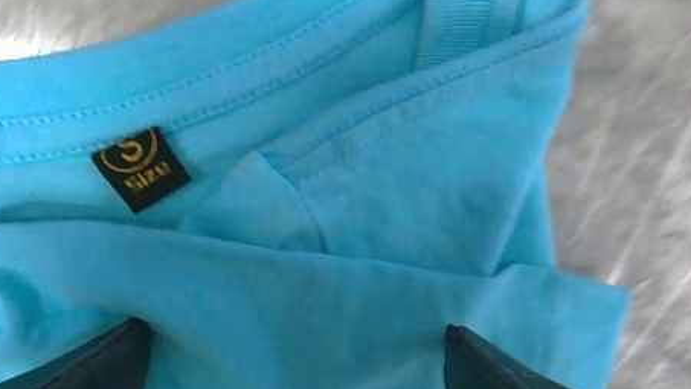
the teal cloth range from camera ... 14cm.
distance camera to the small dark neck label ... 13cm.
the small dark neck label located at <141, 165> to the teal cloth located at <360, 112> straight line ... 5cm.
